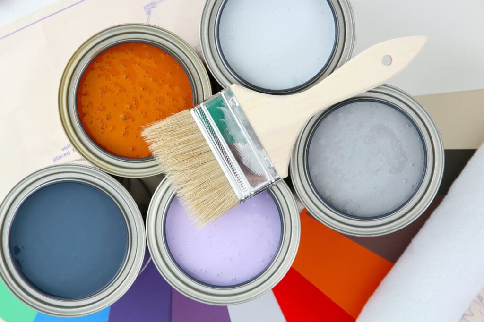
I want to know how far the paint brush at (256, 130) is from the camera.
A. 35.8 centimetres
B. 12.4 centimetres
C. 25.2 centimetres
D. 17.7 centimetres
A
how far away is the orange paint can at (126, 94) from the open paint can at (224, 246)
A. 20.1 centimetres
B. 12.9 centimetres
B
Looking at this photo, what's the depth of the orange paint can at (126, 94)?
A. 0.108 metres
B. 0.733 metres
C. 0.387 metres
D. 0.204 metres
C
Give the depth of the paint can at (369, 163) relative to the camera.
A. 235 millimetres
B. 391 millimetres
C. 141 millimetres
B
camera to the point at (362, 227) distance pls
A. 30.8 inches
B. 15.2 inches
B
